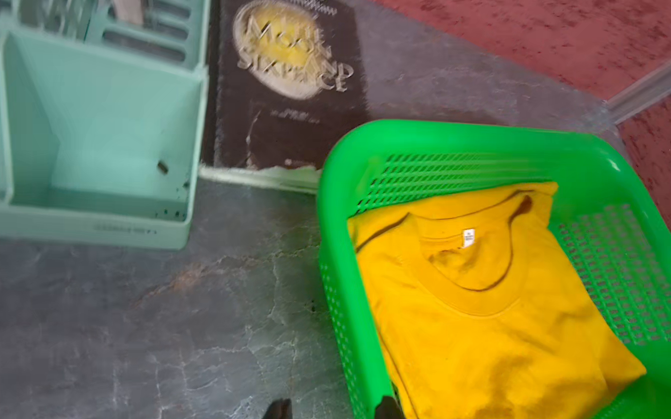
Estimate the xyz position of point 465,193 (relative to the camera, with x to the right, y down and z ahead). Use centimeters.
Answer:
(12.6, -1.4, 32.9)

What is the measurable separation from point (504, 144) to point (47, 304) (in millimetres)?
331

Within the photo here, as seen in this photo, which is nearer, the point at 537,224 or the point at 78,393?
the point at 78,393

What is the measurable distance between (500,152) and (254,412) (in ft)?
0.857

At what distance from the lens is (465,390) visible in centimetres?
26.4

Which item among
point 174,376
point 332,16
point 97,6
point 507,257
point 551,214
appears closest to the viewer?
point 174,376

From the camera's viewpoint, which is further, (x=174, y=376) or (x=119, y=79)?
(x=174, y=376)

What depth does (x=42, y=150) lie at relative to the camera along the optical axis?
194 mm

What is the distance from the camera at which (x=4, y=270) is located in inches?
7.34

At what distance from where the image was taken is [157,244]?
218 millimetres

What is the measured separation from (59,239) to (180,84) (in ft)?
0.375

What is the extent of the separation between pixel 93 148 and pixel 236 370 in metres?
0.168

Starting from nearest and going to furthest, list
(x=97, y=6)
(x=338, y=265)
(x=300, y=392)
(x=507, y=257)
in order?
(x=338, y=265) < (x=300, y=392) < (x=97, y=6) < (x=507, y=257)

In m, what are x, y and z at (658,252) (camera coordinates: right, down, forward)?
(0.324, 0.041, 0.337)

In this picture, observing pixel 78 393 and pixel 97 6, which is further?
pixel 97 6

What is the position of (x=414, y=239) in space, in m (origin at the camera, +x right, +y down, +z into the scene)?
(0.068, 0.024, 0.289)

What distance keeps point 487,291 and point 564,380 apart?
0.100m

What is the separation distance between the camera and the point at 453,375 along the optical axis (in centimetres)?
26.6

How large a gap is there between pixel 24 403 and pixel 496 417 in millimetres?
306

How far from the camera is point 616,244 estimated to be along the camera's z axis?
364 mm

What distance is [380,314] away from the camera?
0.260 m

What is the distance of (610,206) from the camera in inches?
14.38

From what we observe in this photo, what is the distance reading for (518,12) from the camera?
1.679 ft
